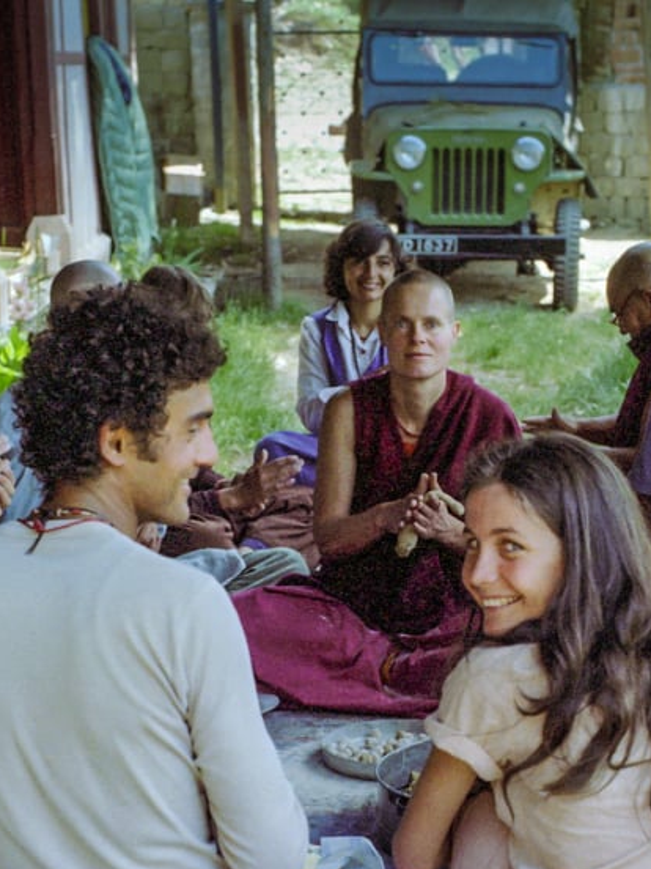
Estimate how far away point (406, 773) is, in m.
3.547
